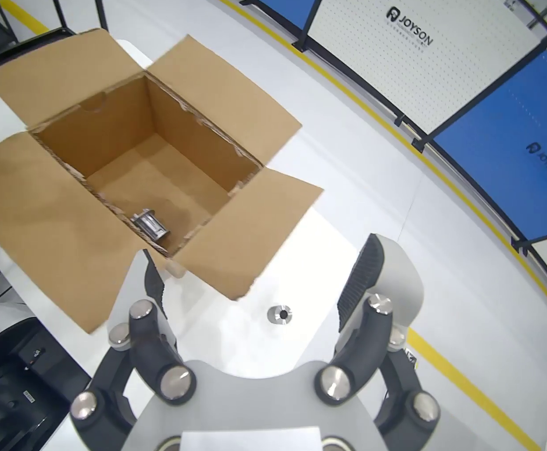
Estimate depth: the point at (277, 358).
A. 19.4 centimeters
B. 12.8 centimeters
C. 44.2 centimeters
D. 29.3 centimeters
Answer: C
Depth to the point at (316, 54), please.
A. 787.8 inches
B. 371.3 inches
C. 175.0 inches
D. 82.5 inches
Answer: D
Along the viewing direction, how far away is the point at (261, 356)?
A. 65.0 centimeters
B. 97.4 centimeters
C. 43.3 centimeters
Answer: C
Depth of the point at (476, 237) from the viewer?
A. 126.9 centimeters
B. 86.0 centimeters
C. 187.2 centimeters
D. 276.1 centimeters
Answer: C
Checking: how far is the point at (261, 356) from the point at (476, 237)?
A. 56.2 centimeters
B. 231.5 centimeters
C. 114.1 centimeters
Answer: B
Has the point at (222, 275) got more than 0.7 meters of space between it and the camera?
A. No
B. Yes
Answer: A
